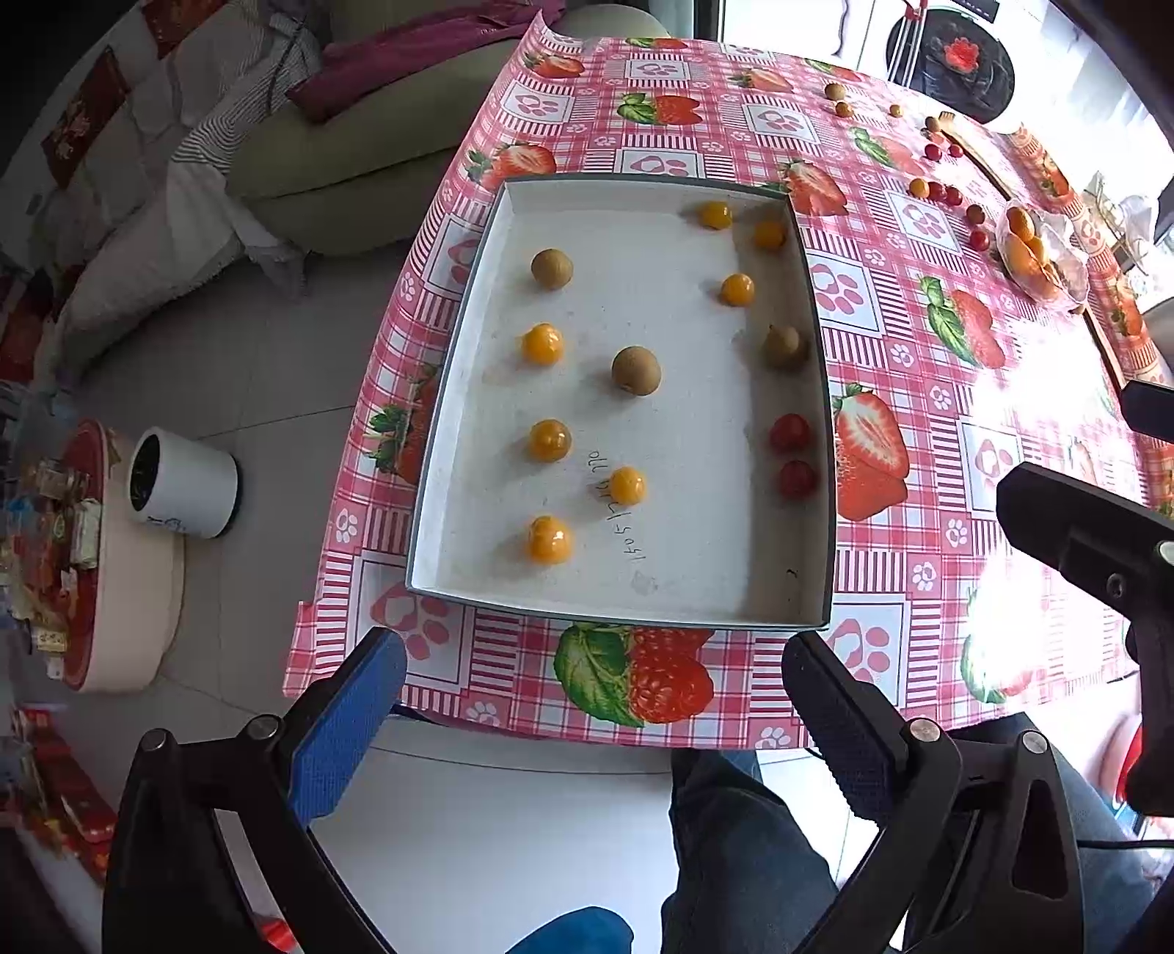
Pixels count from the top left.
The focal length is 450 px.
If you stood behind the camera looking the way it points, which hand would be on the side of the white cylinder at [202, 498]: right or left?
Left
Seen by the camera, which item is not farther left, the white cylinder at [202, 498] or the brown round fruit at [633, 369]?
The brown round fruit
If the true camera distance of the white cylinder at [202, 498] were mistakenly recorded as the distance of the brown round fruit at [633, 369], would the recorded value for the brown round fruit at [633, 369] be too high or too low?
Too high
